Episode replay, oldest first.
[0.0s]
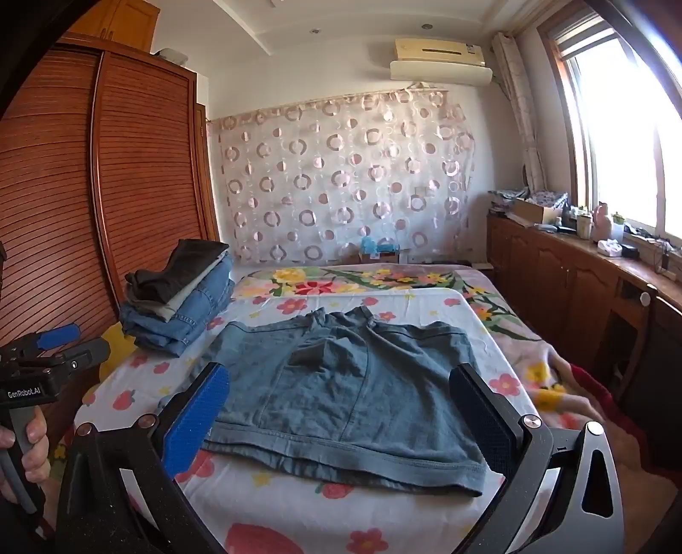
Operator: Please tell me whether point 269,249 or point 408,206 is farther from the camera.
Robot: Probably point 269,249.
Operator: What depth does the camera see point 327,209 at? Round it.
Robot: I'd say 2.3 metres.
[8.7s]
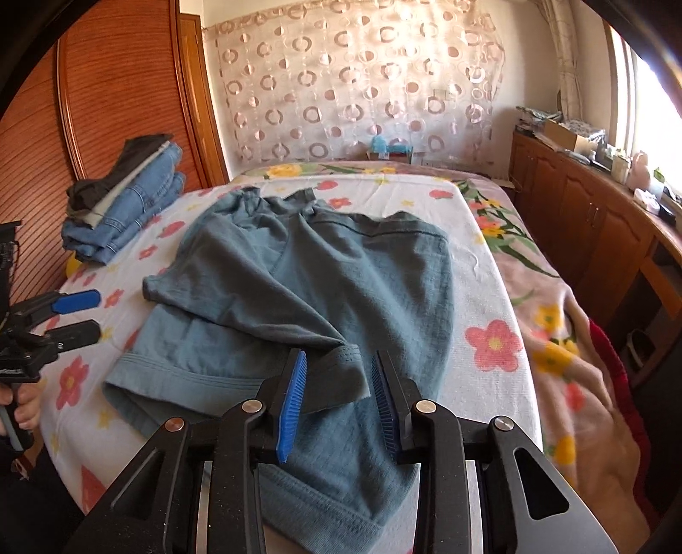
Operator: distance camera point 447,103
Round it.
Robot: I'd say 1.6 metres.
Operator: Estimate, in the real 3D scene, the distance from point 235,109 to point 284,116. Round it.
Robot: ~0.5 metres
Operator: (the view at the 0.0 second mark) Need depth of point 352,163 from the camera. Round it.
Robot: Maybe 2.1 metres.
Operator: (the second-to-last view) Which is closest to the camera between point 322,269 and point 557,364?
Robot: Point 557,364 is nearer.
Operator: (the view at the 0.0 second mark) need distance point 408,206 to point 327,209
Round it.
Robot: approx 0.7 metres
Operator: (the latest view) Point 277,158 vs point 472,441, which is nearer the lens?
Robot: The nearer one is point 472,441.
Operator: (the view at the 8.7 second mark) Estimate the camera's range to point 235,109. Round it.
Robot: I'd estimate 2.0 metres.
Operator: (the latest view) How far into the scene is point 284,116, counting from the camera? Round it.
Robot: Maybe 2.0 metres.
